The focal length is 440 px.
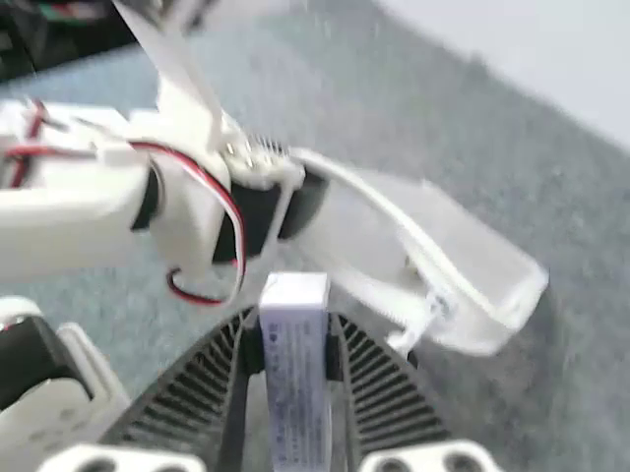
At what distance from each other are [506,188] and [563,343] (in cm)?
15.1

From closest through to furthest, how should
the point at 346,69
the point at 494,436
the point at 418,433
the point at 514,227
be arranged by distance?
the point at 418,433 < the point at 494,436 < the point at 514,227 < the point at 346,69

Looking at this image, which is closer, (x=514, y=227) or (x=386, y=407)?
(x=386, y=407)

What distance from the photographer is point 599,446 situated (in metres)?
0.261

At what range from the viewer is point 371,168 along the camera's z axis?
16.32 inches

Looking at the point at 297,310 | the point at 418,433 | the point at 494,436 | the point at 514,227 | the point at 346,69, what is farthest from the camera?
the point at 346,69

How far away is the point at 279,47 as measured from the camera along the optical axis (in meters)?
0.559

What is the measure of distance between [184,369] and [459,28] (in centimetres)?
54.8

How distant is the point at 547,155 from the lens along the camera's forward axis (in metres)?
0.427

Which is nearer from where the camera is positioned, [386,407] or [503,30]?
[386,407]

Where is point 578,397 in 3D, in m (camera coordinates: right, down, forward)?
(0.159, 0.101, 0.279)

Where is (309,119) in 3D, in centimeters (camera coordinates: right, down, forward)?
(-1.5, -12.2, 46.2)

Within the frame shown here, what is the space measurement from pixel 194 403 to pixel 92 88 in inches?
19.83

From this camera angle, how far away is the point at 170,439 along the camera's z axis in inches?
3.13

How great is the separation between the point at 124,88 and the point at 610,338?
51.3 cm

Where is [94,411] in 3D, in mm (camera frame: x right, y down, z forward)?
(-91, 69, 175)

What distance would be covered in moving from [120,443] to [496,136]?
446 millimetres

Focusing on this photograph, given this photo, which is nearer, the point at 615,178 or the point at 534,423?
the point at 534,423

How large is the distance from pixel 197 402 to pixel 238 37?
22.40 inches

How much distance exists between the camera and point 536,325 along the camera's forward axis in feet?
1.018

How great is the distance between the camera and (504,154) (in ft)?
1.406

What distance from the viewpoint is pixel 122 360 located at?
0.293 meters

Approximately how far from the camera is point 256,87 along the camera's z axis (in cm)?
49.8
